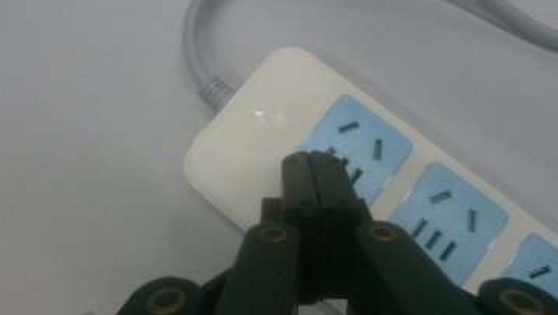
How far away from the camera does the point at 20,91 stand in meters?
0.168

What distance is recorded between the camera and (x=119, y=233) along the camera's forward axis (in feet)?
0.509

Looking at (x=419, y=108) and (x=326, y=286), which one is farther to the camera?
(x=419, y=108)

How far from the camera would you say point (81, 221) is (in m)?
0.157

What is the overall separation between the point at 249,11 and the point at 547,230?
0.525ft

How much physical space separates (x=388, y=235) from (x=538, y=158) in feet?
0.422

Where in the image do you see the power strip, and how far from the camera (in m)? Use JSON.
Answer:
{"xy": [384, 203], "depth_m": 0.124}

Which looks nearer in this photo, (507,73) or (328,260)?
(328,260)

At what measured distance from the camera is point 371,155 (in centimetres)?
12.7

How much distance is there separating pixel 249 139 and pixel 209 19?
0.080 metres

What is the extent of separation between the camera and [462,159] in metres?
0.156

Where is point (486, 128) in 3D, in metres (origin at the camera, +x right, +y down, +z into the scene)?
(0.098, -0.014, 0.158)

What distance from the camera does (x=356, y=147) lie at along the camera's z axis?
128 millimetres

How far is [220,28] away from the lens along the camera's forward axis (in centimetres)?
17.1

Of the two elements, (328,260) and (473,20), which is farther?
(473,20)

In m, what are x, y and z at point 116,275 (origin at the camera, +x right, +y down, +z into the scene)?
(-0.074, 0.054, 0.152)

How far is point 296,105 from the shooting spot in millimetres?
132

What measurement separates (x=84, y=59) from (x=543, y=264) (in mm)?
218
